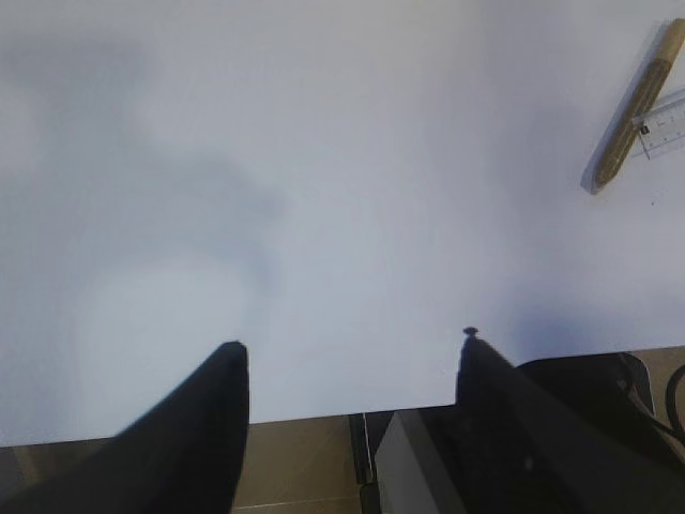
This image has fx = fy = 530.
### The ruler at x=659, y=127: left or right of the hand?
Right

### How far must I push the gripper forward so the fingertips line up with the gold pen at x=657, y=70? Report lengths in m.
0.268m

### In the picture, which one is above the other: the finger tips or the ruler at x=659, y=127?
The ruler at x=659, y=127

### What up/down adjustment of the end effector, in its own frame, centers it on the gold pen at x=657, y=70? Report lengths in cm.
Up: 5.1cm

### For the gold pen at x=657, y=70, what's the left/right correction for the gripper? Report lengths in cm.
Right: 20.4cm

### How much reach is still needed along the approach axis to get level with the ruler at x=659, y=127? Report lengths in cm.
26.3cm

